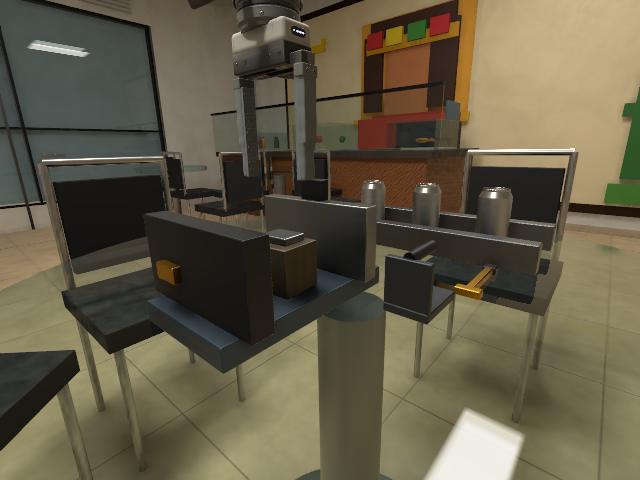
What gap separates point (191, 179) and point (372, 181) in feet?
18.354

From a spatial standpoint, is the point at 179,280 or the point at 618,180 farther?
the point at 618,180

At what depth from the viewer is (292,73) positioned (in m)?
0.358

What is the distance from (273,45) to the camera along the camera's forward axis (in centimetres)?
31.4

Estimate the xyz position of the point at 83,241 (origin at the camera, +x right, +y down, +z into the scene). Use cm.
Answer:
(-82.5, 0.5, 115.5)

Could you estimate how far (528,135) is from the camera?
12.475ft

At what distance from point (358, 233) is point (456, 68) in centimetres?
453.6

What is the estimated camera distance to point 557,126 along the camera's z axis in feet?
11.855

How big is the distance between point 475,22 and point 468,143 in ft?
4.481

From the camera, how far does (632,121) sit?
3194mm

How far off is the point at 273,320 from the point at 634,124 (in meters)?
4.371

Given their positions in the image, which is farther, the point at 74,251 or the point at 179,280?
the point at 74,251

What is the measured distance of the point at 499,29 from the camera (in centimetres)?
376.5

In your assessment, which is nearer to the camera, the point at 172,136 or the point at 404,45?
the point at 404,45

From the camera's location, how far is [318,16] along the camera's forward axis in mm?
5273

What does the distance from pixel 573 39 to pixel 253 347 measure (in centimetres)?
457.8

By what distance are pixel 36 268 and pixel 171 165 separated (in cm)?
153.8

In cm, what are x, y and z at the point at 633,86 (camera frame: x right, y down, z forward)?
(300.6, -147.2, 317.4)

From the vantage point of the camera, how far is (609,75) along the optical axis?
3264 millimetres

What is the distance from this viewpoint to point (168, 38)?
516.2cm

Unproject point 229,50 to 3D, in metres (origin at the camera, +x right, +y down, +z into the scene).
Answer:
(-1.632, -3.416, 5.968)

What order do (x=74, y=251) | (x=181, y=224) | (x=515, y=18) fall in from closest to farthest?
(x=181, y=224) → (x=74, y=251) → (x=515, y=18)

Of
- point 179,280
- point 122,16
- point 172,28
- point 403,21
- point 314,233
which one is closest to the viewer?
point 179,280
